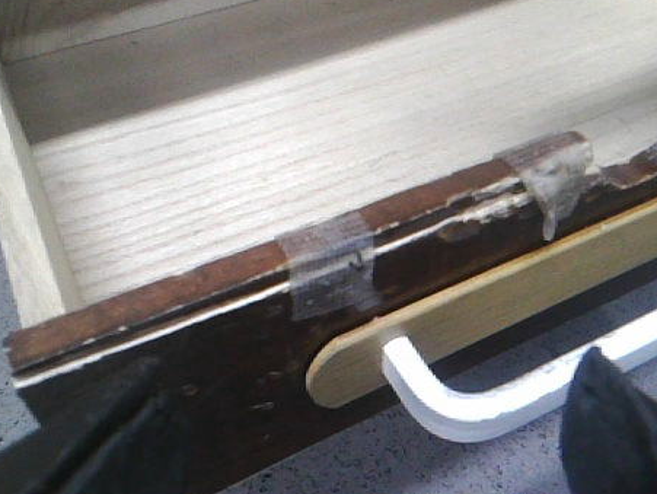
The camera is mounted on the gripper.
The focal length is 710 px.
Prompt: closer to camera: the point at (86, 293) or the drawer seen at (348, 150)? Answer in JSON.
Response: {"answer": "point at (86, 293)"}

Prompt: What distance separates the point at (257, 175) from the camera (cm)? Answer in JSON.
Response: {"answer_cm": 27.4}

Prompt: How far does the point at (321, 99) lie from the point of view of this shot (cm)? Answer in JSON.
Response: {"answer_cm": 30.6}

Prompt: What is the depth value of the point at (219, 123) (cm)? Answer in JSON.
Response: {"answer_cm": 30.0}

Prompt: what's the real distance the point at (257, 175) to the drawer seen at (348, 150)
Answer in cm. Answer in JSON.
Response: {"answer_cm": 3.7}

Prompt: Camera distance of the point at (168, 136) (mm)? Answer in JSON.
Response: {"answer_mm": 296}

